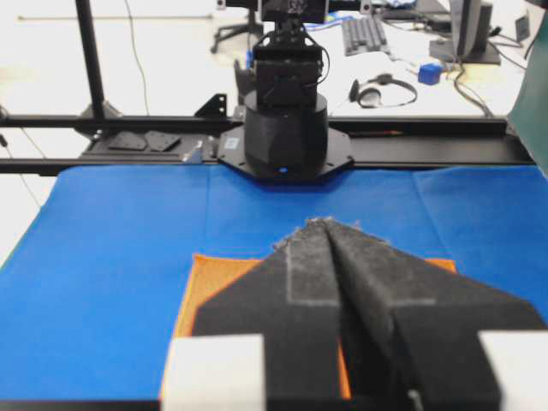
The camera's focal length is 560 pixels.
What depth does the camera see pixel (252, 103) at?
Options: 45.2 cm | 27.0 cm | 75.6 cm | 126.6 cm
75.6 cm
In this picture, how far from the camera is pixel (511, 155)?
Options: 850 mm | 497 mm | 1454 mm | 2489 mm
850 mm
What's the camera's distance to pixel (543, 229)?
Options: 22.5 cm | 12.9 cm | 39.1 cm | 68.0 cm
68.0 cm
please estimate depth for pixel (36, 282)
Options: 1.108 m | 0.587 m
0.587 m
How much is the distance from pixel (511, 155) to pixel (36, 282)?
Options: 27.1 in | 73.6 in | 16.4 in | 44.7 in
27.1 in
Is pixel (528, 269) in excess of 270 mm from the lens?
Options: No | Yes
Yes
